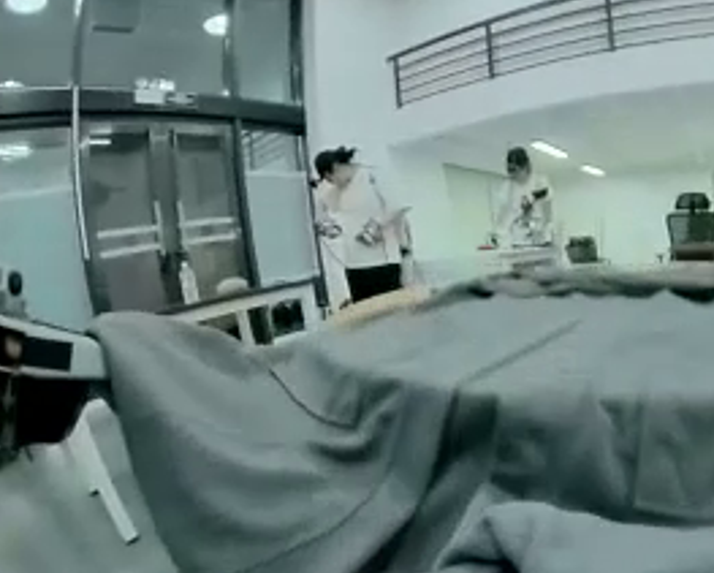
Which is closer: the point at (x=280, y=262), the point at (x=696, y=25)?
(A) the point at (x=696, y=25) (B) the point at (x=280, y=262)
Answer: (A)
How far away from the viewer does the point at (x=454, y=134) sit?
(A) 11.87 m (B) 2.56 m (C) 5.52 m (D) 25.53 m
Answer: (C)
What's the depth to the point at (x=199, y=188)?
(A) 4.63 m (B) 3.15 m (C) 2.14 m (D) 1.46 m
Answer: (A)
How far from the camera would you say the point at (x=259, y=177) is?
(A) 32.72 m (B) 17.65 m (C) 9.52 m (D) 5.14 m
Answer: (D)
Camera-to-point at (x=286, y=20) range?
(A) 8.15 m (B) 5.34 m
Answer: (B)
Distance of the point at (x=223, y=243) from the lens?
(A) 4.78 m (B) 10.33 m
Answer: (A)
